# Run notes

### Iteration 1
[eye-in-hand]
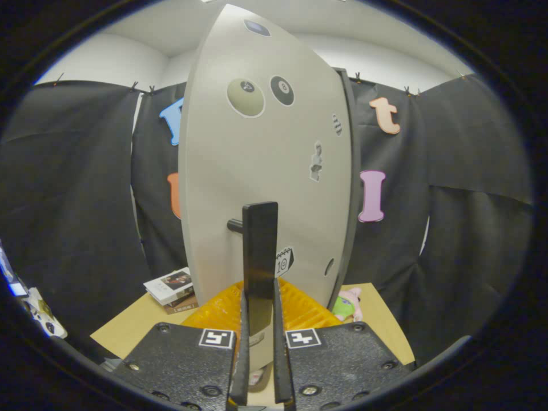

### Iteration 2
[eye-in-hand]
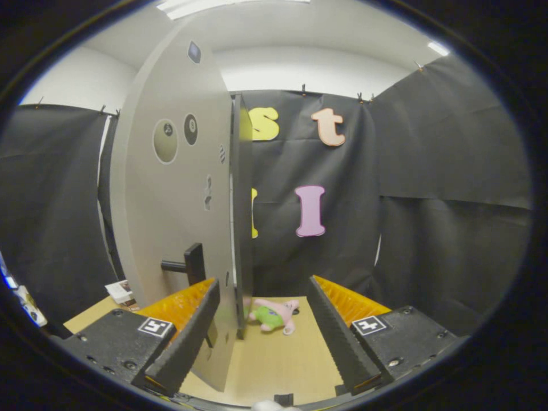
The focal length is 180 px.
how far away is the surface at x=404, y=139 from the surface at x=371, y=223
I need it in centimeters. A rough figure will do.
57
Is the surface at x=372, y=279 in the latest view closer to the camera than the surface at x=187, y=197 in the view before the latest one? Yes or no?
No.
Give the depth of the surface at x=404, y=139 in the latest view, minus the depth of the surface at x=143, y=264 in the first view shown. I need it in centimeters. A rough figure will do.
-20
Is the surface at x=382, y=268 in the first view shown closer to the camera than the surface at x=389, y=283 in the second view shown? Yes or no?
No.
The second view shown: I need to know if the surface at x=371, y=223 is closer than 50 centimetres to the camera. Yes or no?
No.
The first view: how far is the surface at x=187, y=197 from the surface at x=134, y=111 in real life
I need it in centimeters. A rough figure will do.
119
